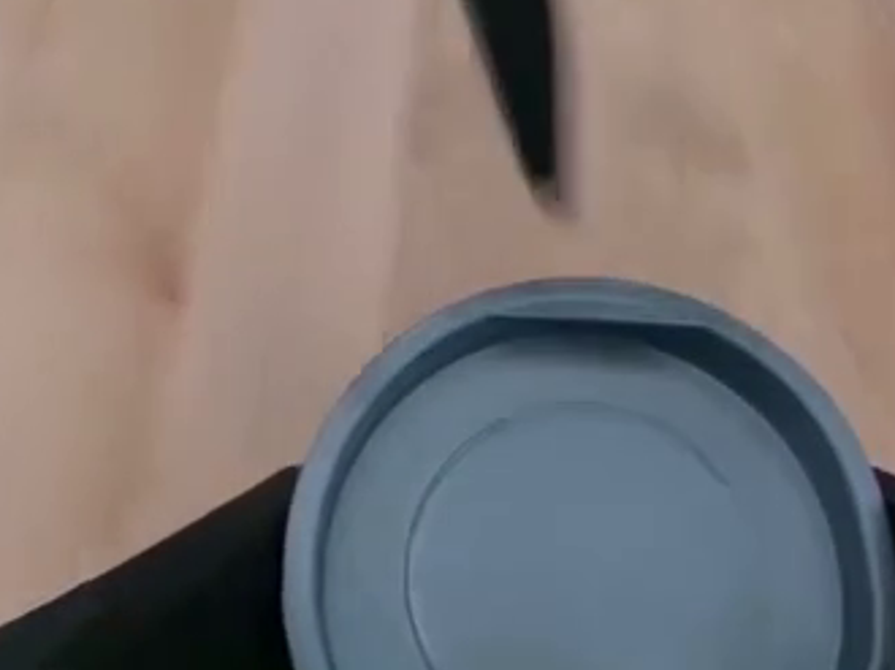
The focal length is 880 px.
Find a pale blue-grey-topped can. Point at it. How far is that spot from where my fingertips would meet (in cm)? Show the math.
Where the fingertips would meet: at (593, 495), depth ~ 10.9 cm
Pale blue-grey-topped can: at (595, 608), depth ~ 8.3 cm
Ahead = object depth - fingertip depth = 8.3 - 10.9 = -2.6 cm
Right of the fingertips ~ -0.2 cm
Down from the fingertips ~ 0.6 cm
Straight-line distance = sqrt(ahead**2 + right**2 + down**2) = sqrt((-2.6)**2 + (-0.2)**2 + 0.6**2) = 2.7 cm
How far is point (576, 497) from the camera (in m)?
0.086
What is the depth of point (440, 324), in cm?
8.7
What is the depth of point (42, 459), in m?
0.172
